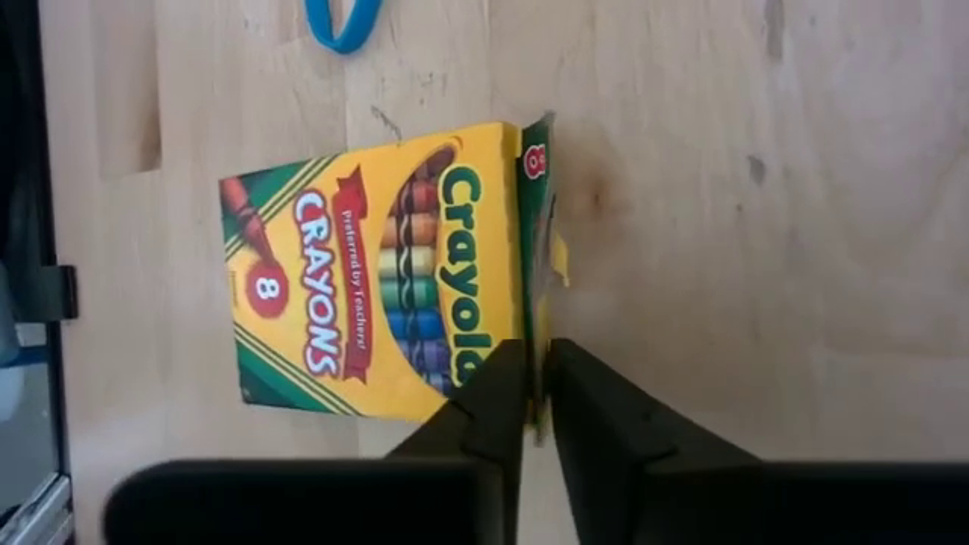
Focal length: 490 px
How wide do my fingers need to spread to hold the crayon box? 6.7 cm
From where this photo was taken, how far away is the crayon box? 12.0 cm
